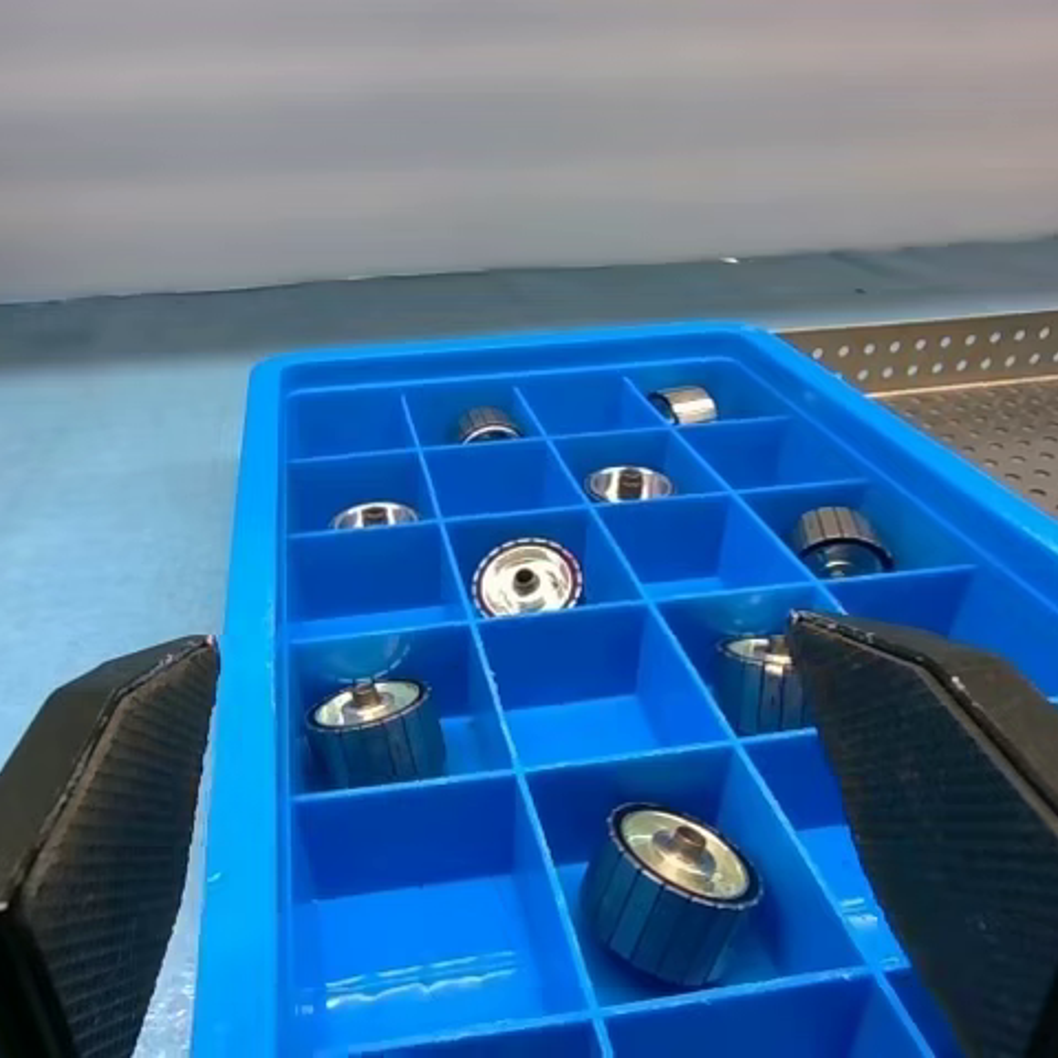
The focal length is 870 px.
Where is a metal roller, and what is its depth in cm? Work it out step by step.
Position in the image: (671, 893)
Edge pixels: (631, 964), (702, 823)
Apparent size = √((702 − 631)² + (964 − 823)²) = 158 px
Physical size ≈ 3.3 cm
Depth = focal length × physical size ÷ apparent size = 870 × 3.3 ÷ 158 = 18.2 cm
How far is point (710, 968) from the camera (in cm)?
17.6
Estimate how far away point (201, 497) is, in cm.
38.8
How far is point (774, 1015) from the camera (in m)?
0.15
